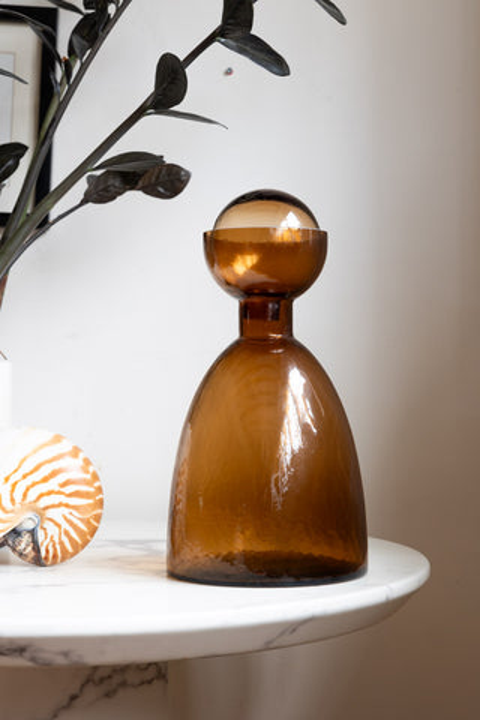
**How far away does the round glass stopper @ [266, 212] sit from the point where this was shot?**
The depth is 106.5 centimetres.

**Which of the bottle neck and the dark green leaf @ [186, 116] is the camera farther from?**
That would be the dark green leaf.

**How far from the camera would you say the brown glass decanter is?**
Somewhere near 104.4 centimetres.

